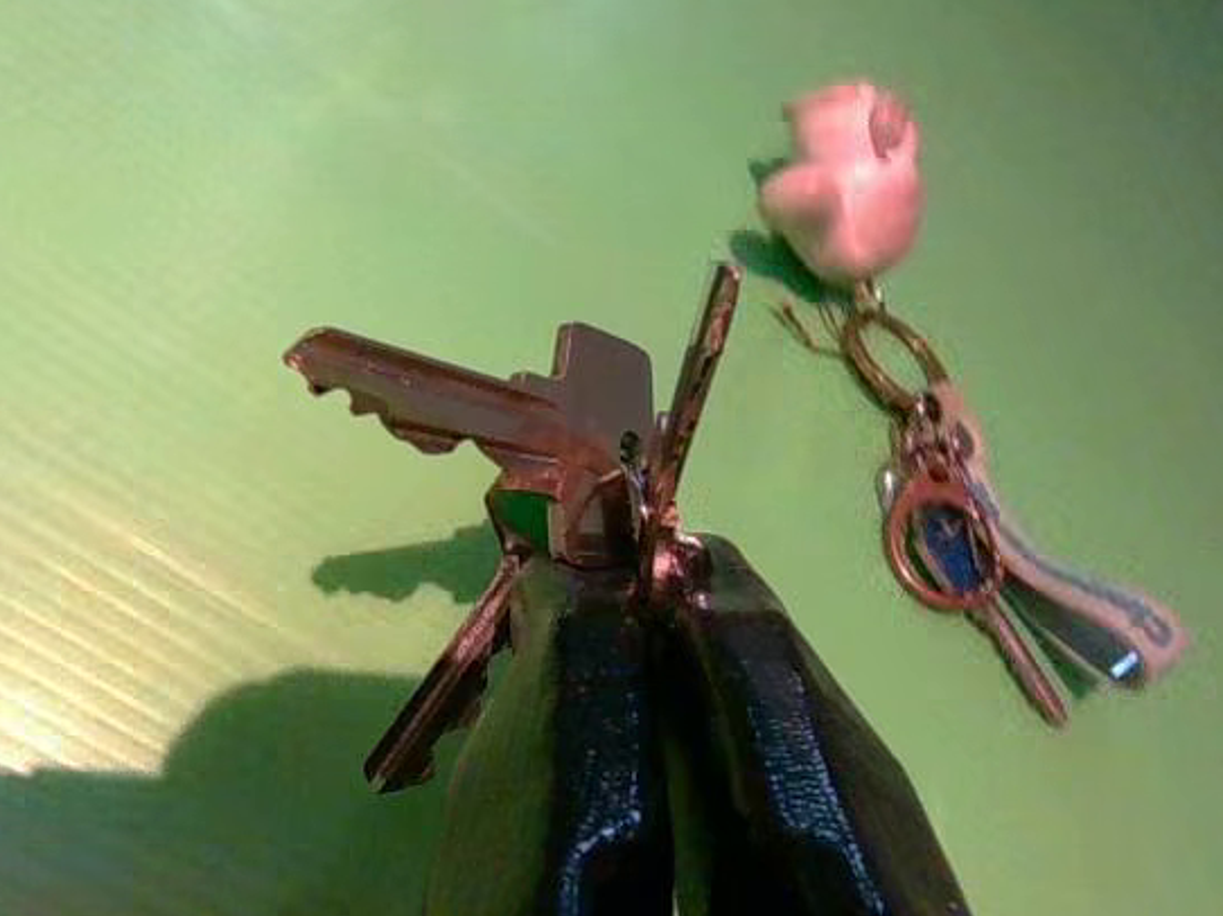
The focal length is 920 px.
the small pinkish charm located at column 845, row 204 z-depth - 0.167 meters
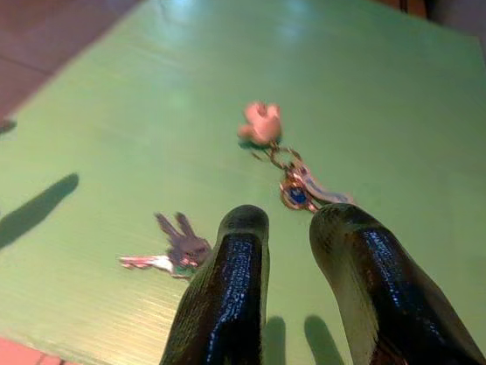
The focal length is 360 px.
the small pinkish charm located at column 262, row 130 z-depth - 0.303 meters
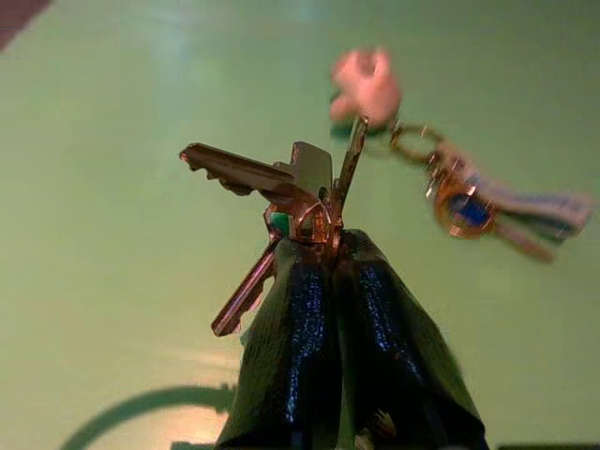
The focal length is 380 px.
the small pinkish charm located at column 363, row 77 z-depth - 0.173 meters
